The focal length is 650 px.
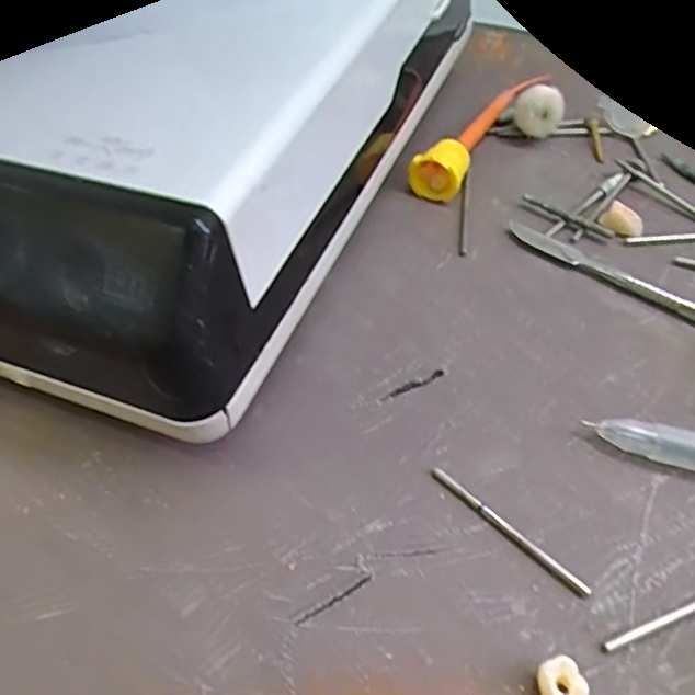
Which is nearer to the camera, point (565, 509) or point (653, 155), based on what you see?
point (565, 509)

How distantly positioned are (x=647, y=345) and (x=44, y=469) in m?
0.168

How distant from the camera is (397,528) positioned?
0.155 metres

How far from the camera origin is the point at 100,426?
6.82 inches

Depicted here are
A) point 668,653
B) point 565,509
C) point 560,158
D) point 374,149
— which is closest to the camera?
point 668,653

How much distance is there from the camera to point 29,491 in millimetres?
166

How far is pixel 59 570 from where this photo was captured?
156 millimetres

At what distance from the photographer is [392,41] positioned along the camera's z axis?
0.614ft

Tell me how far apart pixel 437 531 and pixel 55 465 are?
9.9 centimetres

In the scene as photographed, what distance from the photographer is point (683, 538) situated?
150 millimetres

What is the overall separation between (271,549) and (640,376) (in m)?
0.109

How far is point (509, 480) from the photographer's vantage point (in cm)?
16.2

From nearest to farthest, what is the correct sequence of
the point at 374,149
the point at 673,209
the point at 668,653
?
the point at 668,653 < the point at 374,149 < the point at 673,209

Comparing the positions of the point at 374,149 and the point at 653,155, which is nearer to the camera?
the point at 374,149

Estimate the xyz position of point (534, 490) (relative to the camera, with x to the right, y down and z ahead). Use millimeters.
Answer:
(46, 35, 159)

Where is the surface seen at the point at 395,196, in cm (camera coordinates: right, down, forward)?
(1.7, -5.2, 22.5)

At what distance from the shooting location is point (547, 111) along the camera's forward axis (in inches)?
9.19

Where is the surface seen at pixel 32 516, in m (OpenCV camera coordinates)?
(-0.079, 0.043, 0.164)

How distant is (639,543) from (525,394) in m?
0.046

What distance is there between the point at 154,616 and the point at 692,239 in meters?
0.191

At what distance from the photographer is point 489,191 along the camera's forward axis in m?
0.228

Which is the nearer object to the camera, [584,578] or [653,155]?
[584,578]

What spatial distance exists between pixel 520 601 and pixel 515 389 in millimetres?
56
